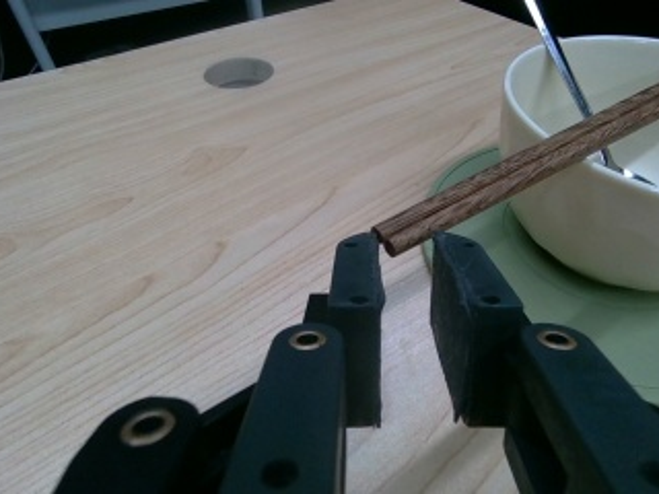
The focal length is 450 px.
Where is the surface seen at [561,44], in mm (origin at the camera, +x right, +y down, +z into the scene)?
(103, -90, 190)

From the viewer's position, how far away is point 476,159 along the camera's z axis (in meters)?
0.246

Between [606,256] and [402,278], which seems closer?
[606,256]

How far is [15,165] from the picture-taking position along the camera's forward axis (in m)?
0.256

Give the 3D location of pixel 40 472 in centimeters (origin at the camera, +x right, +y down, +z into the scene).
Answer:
(-8.8, 6.9, 14.3)

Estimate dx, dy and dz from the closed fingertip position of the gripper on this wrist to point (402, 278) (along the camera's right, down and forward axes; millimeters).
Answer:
(14, 6, 77)

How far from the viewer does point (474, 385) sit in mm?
77

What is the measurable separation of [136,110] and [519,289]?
0.256m

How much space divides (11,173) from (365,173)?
19.0 centimetres

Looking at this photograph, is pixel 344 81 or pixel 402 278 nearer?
pixel 402 278

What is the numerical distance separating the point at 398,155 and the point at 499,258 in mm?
92

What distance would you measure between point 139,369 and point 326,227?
0.098 metres

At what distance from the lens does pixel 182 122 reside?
0.933 feet

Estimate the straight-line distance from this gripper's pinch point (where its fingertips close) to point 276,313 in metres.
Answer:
0.080

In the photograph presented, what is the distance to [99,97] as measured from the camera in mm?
309

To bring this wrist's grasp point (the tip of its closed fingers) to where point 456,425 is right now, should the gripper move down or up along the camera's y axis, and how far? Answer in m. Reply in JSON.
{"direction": "down", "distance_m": 0.052}

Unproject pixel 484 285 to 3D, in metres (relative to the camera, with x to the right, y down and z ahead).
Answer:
(0.028, 0.007, 0.079)

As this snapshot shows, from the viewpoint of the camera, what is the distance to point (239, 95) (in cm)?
30.7

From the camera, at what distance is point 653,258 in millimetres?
136

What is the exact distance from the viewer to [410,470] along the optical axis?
137 mm

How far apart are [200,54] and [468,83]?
0.673 ft

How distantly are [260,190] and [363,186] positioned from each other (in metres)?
0.054

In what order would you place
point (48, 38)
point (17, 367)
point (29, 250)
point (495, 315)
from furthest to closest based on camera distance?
1. point (48, 38)
2. point (29, 250)
3. point (17, 367)
4. point (495, 315)

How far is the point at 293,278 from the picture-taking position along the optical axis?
0.192m

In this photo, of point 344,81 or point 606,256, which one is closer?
point 606,256

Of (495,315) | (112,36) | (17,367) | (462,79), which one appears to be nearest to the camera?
(495,315)

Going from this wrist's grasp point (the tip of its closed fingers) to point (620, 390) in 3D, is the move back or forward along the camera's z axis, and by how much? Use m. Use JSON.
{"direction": "back", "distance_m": 0.056}
